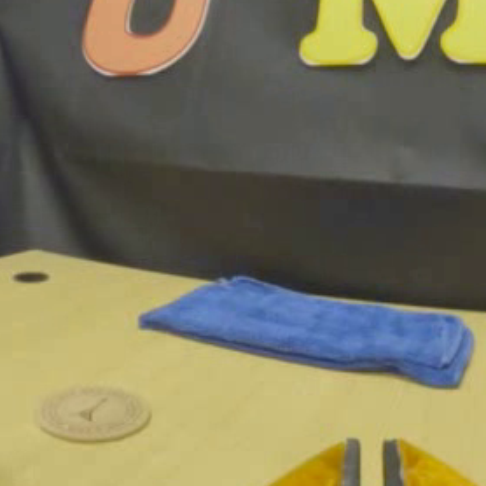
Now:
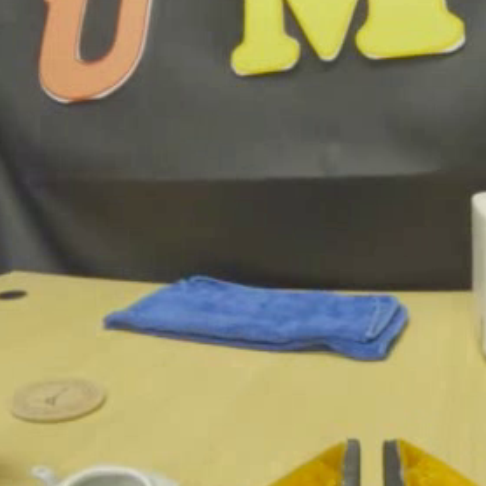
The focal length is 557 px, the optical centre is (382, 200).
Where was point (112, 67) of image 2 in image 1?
[166, 43]
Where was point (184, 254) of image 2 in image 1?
[228, 250]
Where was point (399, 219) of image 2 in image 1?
[470, 234]
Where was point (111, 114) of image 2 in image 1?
[159, 93]
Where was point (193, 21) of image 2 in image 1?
[261, 3]
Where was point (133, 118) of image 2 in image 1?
[185, 99]
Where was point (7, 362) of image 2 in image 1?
[31, 360]
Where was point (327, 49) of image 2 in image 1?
[408, 48]
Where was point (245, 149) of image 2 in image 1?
[308, 145]
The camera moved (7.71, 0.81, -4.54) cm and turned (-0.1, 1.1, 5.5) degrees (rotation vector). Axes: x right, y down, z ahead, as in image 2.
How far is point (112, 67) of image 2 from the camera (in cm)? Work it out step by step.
Same point in image 1: (166, 43)
Lens distortion: too large to triangulate
Depth ≈ 89.2 cm
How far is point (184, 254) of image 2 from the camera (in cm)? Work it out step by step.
Same point in image 1: (228, 250)
Lens distortion: too large to triangulate
Depth ≈ 85.8 cm
